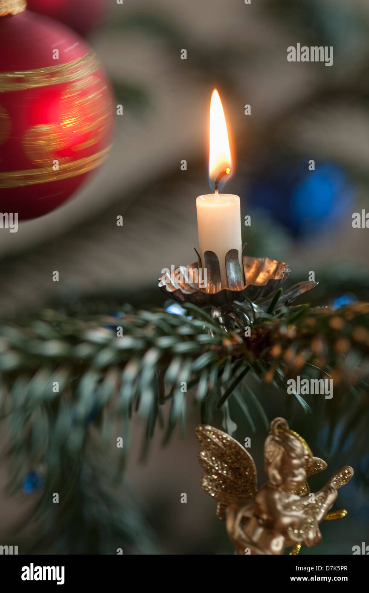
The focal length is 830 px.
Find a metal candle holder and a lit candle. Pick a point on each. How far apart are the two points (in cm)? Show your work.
Metal candle holder: at (236, 278), depth ≈ 23.9 cm
Lit candle: at (217, 203), depth ≈ 24.3 cm
Difference in the image plane ≈ 2.3 cm
Depth difference = 24.3 − 23.9 = 0.4 cm
Total distance = √(difference in the image plane² + depth difference²) = √(2.3² + 0.4²) = 2.3 cm
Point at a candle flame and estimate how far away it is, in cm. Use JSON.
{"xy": [218, 144], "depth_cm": 26.2}
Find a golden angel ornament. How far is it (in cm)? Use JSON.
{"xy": [274, 497], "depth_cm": 21.0}
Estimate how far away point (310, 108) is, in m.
0.363
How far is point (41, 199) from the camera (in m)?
0.255
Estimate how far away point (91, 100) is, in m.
0.249
